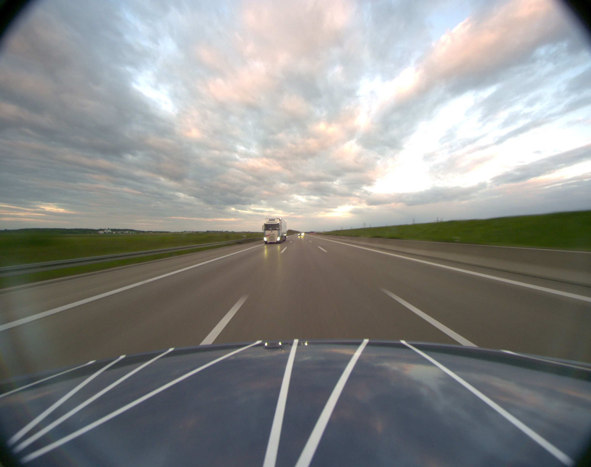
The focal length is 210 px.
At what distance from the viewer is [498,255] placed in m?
7.38

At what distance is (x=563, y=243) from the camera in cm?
2223

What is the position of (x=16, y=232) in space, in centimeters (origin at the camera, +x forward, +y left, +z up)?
(933, 1257, 13)

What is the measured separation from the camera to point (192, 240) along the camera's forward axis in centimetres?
2300

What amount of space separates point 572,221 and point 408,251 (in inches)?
1077

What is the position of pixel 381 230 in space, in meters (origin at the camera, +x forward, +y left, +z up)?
(76.85, -31.52, 1.96)

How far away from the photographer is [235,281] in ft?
24.2

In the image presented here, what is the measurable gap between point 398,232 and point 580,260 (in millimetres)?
61594

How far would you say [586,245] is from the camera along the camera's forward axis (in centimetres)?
2029

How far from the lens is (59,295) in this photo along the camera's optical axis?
6221mm

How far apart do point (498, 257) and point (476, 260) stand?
93cm

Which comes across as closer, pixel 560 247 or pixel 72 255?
pixel 72 255

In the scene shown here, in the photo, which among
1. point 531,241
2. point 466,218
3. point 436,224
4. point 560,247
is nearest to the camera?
point 560,247

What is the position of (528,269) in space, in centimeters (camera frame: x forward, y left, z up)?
(636, -711, -104)

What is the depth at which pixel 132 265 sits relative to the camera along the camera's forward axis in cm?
1106

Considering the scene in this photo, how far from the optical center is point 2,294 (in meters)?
6.23

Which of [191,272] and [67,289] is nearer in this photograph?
[67,289]

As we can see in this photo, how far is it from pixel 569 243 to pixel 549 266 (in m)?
26.8

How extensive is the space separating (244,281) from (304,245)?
17.7m

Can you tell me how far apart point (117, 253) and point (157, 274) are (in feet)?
21.3

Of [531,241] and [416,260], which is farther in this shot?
[531,241]

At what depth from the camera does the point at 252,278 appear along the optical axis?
25.3 feet

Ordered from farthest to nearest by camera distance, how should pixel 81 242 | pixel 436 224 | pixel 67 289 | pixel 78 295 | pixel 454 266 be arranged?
1. pixel 436 224
2. pixel 81 242
3. pixel 454 266
4. pixel 67 289
5. pixel 78 295
